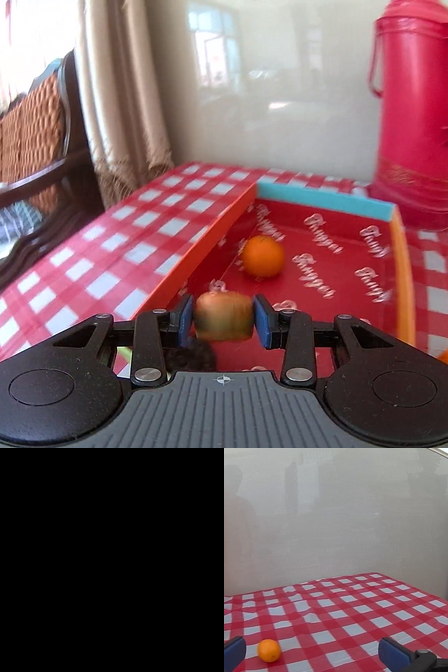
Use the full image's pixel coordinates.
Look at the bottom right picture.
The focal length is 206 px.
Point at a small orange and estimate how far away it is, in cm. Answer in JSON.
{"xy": [269, 650], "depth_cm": 25.6}
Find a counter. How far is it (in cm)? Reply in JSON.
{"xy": [373, 613], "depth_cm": 38.8}
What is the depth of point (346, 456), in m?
0.540
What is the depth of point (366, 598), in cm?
45.8
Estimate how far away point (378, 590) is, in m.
0.504
